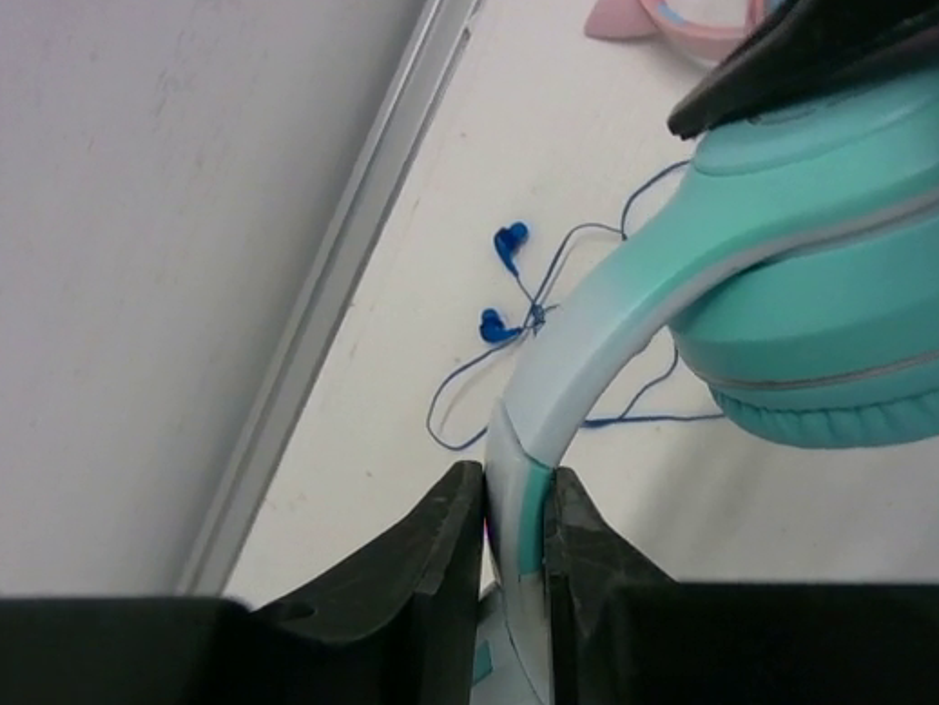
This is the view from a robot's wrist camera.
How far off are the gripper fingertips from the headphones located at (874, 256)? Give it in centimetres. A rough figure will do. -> 8 centimeters
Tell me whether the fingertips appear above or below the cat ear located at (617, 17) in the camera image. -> below
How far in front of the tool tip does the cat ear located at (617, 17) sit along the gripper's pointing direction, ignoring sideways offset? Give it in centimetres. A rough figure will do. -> 37 centimeters
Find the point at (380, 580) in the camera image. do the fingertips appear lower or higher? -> higher
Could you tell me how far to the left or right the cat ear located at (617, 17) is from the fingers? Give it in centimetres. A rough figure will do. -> 5 centimeters to the right
